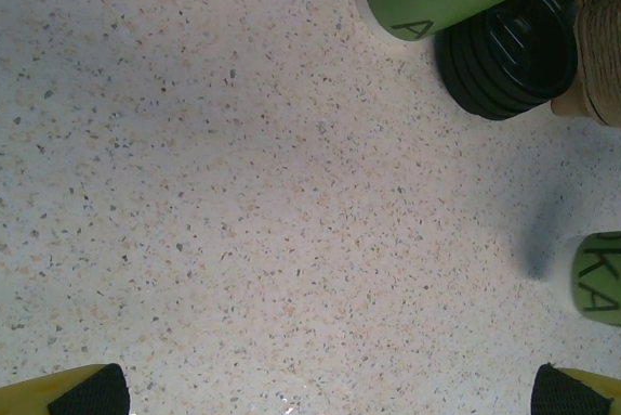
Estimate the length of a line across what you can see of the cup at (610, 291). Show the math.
True size ≈ 6.5 cm
Edges: (610, 232), (610, 324)
Size in the image = 324 − 232 = 92 px
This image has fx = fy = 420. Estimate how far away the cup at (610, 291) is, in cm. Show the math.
Distance from the camera = focal length × true size / size in the image = 420 × 6.5 / 92 = 29.7 cm
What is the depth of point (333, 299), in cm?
27.4
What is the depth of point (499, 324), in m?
0.346
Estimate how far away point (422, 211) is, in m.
0.311
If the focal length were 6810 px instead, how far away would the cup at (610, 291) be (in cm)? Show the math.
Distance from the camera = focal length × true size / size in the image = 6810 × 6.5 / 92 = 481.1 cm
